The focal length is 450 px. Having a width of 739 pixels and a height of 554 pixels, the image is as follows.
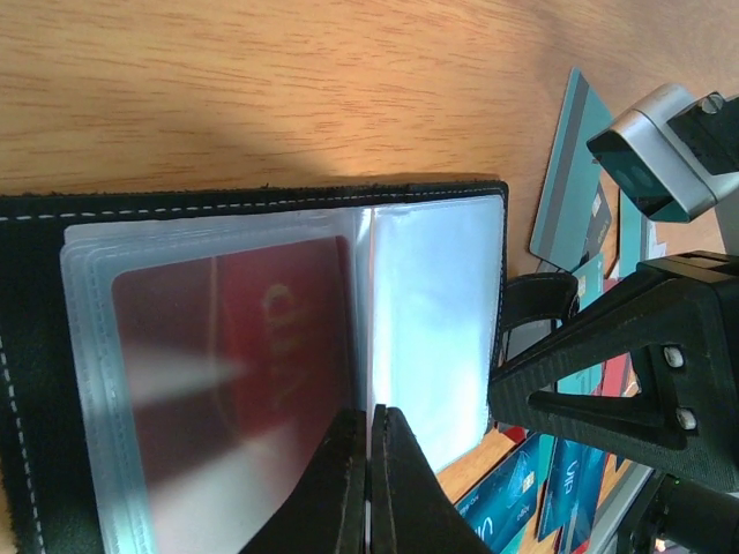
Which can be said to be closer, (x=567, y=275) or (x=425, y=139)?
(x=425, y=139)

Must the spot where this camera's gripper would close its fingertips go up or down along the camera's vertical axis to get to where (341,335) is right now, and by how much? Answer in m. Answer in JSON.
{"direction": "up", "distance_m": 0.018}

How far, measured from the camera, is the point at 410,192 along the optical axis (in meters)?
0.13

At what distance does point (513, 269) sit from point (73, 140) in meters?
0.16

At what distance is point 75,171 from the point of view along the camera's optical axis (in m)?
0.08

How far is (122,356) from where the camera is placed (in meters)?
0.08

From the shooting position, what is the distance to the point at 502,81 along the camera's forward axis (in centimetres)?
16.3

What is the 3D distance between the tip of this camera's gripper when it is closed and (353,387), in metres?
0.03

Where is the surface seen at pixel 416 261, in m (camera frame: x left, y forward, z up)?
(-0.015, 0.131, 0.004)

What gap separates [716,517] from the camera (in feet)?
1.31

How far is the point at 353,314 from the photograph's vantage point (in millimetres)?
118

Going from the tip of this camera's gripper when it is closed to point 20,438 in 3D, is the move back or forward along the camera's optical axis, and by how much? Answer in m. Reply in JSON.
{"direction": "back", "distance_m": 0.021}

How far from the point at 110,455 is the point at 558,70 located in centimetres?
20.6

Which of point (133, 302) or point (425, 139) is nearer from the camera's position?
point (133, 302)

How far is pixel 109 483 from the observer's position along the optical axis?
83 millimetres

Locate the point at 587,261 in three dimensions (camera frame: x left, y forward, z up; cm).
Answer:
(-11.9, 24.1, 0.7)

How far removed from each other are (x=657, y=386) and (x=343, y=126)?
0.14m

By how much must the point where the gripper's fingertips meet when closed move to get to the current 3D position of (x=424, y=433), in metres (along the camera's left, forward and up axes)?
(-0.018, 0.051, -0.018)

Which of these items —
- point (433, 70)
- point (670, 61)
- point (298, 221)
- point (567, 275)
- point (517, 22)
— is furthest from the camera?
point (670, 61)

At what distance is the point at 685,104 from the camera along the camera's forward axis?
0.14m

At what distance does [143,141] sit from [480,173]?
0.375 ft

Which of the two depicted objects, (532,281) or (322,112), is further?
(532,281)

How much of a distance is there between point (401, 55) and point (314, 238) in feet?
0.20

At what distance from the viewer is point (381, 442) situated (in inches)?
3.20

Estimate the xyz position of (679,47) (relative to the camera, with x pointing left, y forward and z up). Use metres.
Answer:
(-0.205, 0.293, 0.148)

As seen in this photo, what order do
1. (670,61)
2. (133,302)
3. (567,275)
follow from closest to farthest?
(133,302)
(567,275)
(670,61)

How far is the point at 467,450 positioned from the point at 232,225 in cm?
12.1
